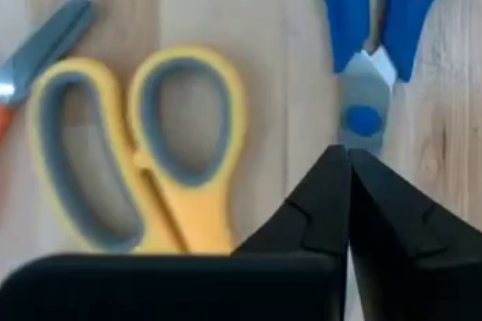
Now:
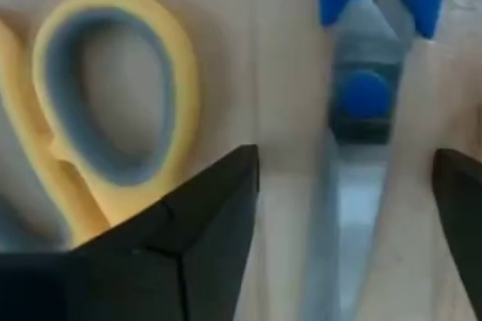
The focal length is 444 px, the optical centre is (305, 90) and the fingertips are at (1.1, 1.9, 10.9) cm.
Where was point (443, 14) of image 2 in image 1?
[416, 66]
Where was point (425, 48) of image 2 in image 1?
[404, 90]
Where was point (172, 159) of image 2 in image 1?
[227, 169]
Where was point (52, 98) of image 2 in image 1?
[139, 122]
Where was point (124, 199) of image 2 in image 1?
[190, 198]
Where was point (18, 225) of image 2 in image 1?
[97, 220]
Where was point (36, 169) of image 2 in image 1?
[124, 175]
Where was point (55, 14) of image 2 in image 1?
[148, 62]
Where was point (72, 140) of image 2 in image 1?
[154, 154]
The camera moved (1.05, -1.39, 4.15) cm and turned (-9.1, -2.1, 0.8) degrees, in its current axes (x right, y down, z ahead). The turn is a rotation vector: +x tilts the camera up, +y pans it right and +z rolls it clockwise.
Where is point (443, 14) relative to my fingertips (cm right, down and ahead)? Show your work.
Match in image 1: (416, 66)
Lens distortion: small
With the camera's turn undone = (416, 66) rotated by (9.1, 2.1, -0.8) degrees = (435, -8)
Disparity in y = -8 - 14 = -22 px
Pixels from centre = -8 - 90 = -98 px
Depth = (focal length * move down - pixels from centre * move ahead) / disparity = (444 * (-1.39) - (-98) * 4.15) / (-22) = (-617.16 - (-406.7)) / (-22) = -210.46 / (-22) = 9.6 cm
Right of the camera = (x - centre x) * depth / focal length = (443 - 305) * 9.6 / 444 = 3.0 cm
Down from the camera = (y - centre y) * depth / focal length = (14 - 90) * 9.6 / 444 = -1.6 cm
Offset = (right, down, depth) - fingertips = (3.0, -1.6, 9.6) - (1.1, 1.9, 10.9) = (1.9, -3.5, -1.3) cm
Between the fingers? no
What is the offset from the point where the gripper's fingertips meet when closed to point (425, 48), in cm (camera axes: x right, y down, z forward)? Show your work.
Match in image 1: (404, 90)
Lens distortion: small
With the camera's turn undone = (404, 90) rotated by (9.1, 2.1, -0.8) degrees = (422, 17)
Disparity in y = 17 - 48 = -31 px
Pixels from centre = 17 - 90 = -73 px
Depth = (focal length * move down - pixels from centre * move ahead) / disparity = (444 * (-1.39) - (-73) * 4.15) / (-31) = (-617.16 - (-302.95)) / (-31) = -314.21 / (-31) = 10.1 cm
Right of the camera = (x - centre x) * depth / focal length = (425 - 305) * 10.1 / 444 = 2.7 cm
Down from the camera = (y - centre y) * depth / focal length = (48 - 90) * 10.1 / 444 = -1.0 cm
Offset = (right, down, depth) - fingertips = (2.7, -1.0, 10.1) - (1.1, 1.9, 10.9) = (1.6, -2.9, -0.8) cm
Between the fingers? no
